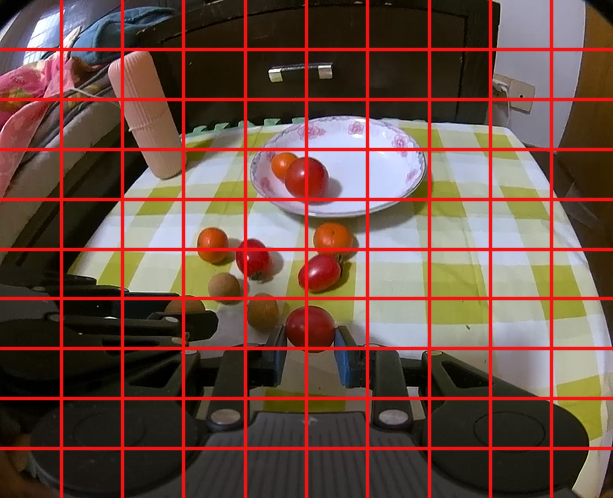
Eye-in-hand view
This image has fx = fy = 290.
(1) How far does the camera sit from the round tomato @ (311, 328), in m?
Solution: Roughly 0.140 meters.
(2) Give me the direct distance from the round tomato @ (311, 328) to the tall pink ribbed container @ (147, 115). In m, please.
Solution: The distance is about 0.325 meters.
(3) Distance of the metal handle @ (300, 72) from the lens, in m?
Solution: Depth: 0.332 meters.
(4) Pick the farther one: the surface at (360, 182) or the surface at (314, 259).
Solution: the surface at (360, 182)
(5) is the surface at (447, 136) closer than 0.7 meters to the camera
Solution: yes
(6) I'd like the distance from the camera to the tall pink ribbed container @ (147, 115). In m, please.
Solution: Roughly 0.275 meters.
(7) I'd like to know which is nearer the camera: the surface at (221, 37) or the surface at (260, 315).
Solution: Closer: the surface at (260, 315)
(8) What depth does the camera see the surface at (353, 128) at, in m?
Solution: The camera is 0.331 meters from the surface at (353, 128).
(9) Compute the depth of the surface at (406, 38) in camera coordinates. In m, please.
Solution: Roughly 0.270 meters from the viewpoint.
